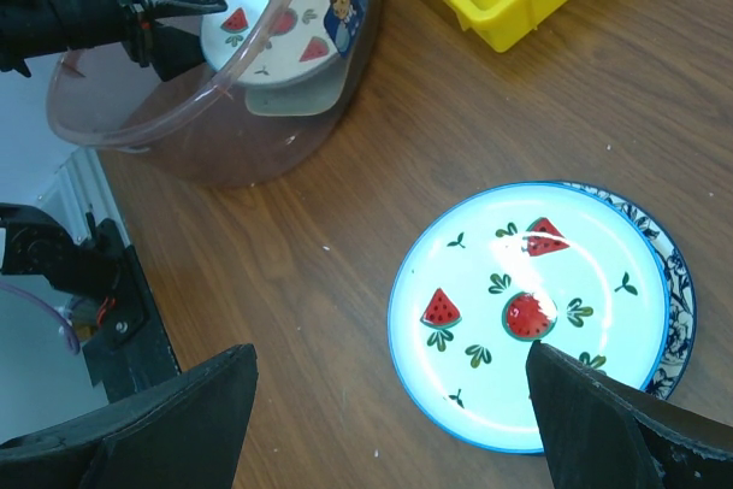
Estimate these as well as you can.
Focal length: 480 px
### The watermelon-patterned plate seen at [531, 261] vs. the yellow tray seen at [501, 23]: which is closer to the gripper fingertips?
the watermelon-patterned plate

### The watermelon-patterned plate seen at [531, 261] stays where it is. Does the blue-patterned plate seen at [680, 340] need to move up or down in the image to get there?
up

### quick one: gripper goes right, does it move toward the blue-patterned plate seen at [680, 340]?
yes

### Does a forward move of 0.08 m leave the gripper's fingertips short of the blue-patterned plate seen at [680, 340]?
yes

